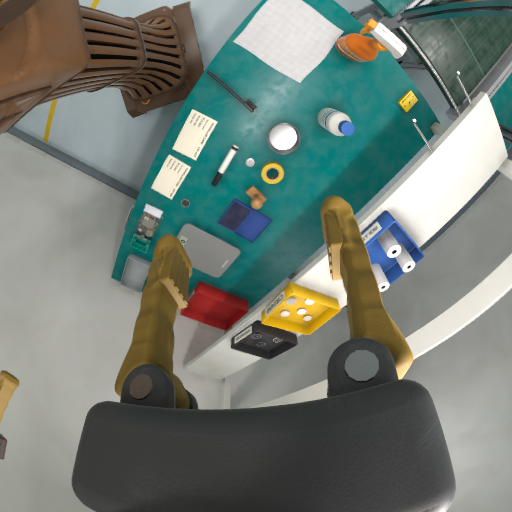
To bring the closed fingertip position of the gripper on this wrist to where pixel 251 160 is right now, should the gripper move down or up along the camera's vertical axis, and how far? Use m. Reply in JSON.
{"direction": "up", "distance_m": 0.252}

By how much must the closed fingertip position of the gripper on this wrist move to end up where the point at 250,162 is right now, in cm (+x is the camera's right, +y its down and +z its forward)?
(-1.3, -24.8, 48.6)

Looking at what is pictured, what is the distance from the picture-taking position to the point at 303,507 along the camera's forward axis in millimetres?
22

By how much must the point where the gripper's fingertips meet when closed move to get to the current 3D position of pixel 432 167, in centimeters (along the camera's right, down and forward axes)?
(32.4, -15.0, 19.1)

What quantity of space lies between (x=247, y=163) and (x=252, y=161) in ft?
0.049

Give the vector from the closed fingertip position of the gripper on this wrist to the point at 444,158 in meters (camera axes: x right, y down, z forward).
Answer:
(0.348, -0.168, 0.176)

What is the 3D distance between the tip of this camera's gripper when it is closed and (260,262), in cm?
74.6

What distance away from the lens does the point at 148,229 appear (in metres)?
0.758

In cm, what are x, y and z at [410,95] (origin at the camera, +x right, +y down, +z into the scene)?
(43.5, -45.2, 45.7)

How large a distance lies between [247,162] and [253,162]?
0.017m

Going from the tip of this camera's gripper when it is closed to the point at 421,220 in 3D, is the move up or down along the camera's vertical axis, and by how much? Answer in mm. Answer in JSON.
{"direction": "up", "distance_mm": 62}

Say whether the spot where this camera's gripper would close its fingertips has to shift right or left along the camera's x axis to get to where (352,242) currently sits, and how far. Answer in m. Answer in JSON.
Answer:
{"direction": "right", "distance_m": 0.043}

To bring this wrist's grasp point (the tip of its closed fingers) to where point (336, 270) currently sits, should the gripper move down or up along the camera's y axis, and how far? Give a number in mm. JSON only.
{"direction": "down", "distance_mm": 18}

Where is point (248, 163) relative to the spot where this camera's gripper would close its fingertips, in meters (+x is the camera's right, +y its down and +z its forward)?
(-0.018, -0.245, 0.488)

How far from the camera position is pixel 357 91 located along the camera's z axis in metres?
0.481

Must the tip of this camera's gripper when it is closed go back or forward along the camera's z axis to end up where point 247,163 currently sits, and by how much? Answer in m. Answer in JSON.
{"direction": "forward", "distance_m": 0.488}

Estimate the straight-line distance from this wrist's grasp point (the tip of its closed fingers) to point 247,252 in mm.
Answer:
711

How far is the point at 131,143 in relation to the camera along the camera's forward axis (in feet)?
3.983

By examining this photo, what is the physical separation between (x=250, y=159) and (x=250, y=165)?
0.059 ft

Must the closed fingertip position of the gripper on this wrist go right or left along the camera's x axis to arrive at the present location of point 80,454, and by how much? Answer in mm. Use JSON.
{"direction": "left", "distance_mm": 40}
